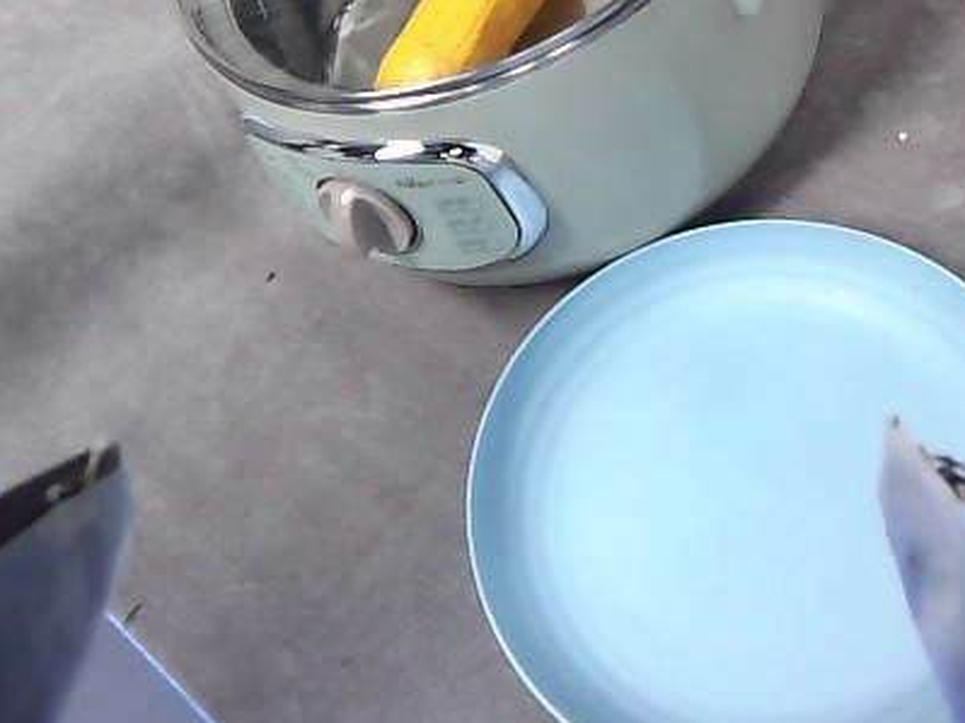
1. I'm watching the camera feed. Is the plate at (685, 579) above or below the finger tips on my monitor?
below
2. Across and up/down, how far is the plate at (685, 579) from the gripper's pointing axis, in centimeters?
right: 5.9 centimeters, down: 16.3 centimeters
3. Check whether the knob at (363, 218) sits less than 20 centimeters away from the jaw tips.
no
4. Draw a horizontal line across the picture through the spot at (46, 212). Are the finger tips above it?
no
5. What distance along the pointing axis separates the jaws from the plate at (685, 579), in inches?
7.6 inches
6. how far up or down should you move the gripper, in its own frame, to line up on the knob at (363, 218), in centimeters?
down: 5.5 centimeters
